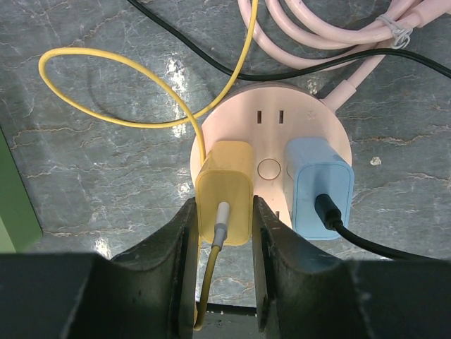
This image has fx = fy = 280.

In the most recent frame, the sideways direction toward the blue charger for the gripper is right.
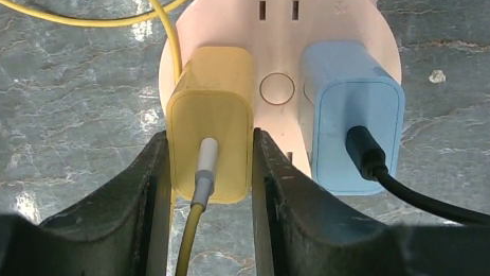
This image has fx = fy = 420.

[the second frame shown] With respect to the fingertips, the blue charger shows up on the right side of the frame.
